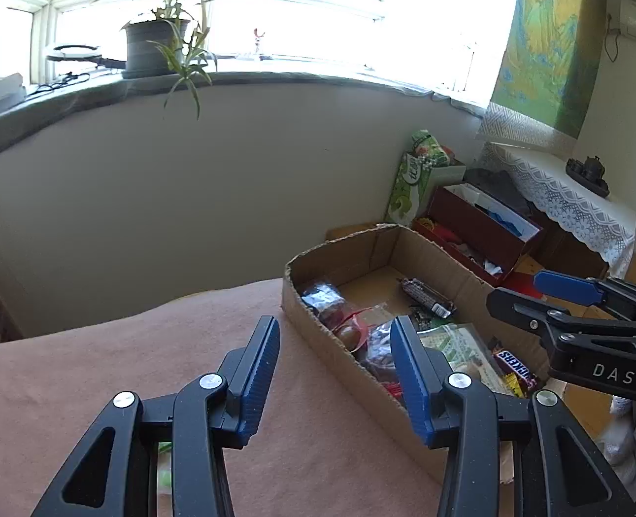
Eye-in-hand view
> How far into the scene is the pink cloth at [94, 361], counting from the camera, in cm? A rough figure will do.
approximately 22 cm
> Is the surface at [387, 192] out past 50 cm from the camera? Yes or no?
yes
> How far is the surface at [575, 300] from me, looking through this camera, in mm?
approximately 160 mm
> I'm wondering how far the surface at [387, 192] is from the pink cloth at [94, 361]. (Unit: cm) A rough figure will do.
approximately 87 cm
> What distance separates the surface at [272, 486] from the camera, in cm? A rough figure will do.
approximately 17 cm
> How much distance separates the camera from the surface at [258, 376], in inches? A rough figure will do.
approximately 3 in
